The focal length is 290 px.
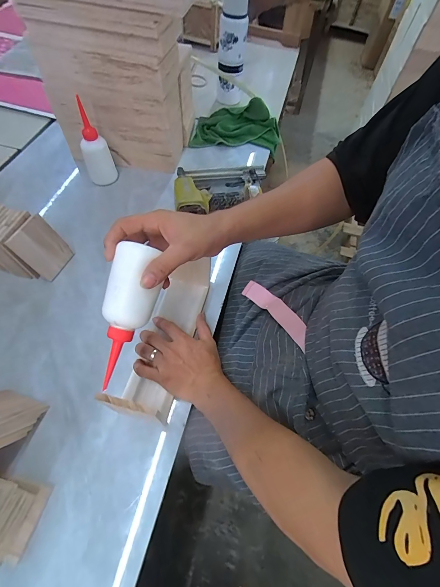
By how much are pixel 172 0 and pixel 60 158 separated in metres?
0.47

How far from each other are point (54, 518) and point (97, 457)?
0.251 feet

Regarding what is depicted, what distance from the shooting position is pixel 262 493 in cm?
27.0

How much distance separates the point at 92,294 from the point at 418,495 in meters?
0.51

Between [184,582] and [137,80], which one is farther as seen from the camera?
[184,582]

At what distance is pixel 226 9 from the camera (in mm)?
703

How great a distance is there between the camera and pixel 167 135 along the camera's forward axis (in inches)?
25.22

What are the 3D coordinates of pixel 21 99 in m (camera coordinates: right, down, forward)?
(-0.585, -0.572, 0.844)

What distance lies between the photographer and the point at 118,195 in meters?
0.68

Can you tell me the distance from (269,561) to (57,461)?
2.780ft

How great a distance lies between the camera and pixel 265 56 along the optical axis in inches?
44.78

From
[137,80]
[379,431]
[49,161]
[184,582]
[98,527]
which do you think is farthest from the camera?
[184,582]

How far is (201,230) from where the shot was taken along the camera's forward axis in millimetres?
333

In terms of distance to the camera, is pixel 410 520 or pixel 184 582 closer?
pixel 410 520

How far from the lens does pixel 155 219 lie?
33.4cm

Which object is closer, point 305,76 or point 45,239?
point 45,239

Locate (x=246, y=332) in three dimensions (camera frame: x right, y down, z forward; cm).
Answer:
(4.4, 6.6, 48.3)

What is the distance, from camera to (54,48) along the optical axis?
54.2 centimetres

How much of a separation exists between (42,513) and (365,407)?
0.41 metres

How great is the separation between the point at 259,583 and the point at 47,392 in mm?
903

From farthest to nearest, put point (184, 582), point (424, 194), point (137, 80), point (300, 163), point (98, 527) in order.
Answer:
point (300, 163)
point (184, 582)
point (137, 80)
point (98, 527)
point (424, 194)

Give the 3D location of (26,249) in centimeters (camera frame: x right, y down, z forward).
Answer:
(-33.3, -7.6, 49.4)

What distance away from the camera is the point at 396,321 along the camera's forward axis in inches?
7.99
